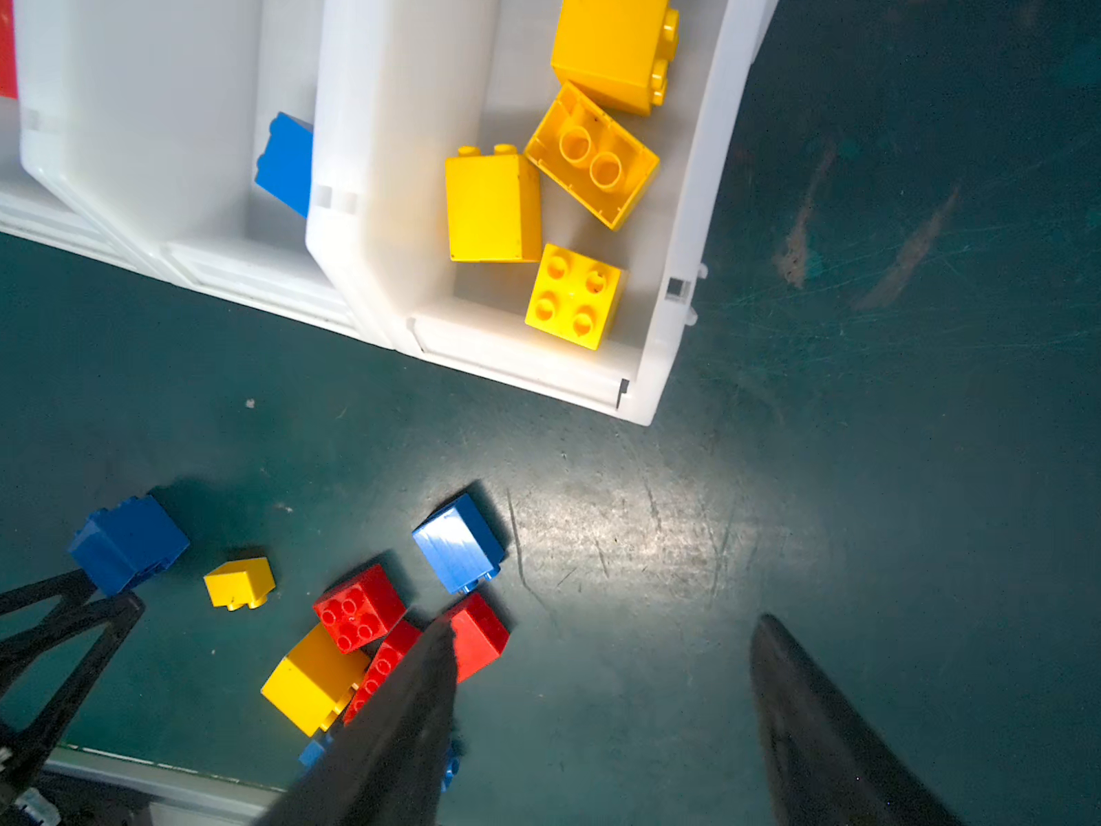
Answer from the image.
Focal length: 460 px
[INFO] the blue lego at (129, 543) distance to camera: 0.27 m
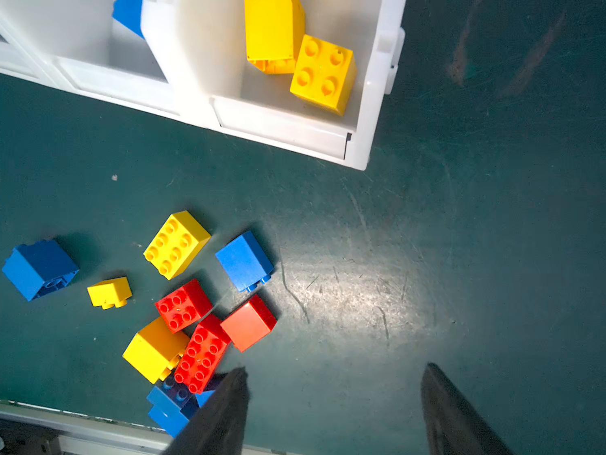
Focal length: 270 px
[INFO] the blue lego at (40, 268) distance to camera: 0.25 m
